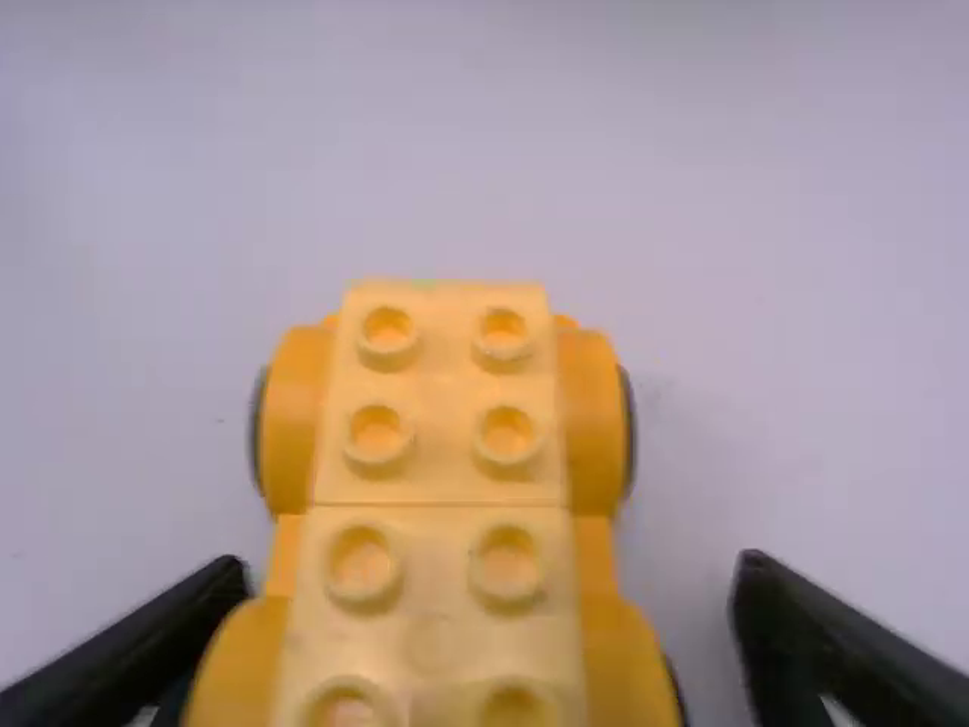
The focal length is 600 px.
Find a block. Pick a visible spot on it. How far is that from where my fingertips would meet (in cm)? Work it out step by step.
Where the fingertips would meet: pixel (490, 588), depth: about 9.5 cm
Block: pixel (435, 614), depth: about 6.4 cm
Forward = object depth - fingertip depth = 6.4 - 9.5 = -3.1 cm
Right of the fingertips: about -0.6 cm
Down from the fingertips: about -0.8 cm
Total distance = sqrt(forward^2 + right^2 + down^2) = sqrt((-3.1)^2 + (-0.6)^2 + (-0.8)^2) = 3.3 cm
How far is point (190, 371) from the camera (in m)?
0.127
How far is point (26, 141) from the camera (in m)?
0.168
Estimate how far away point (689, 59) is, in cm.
20.9
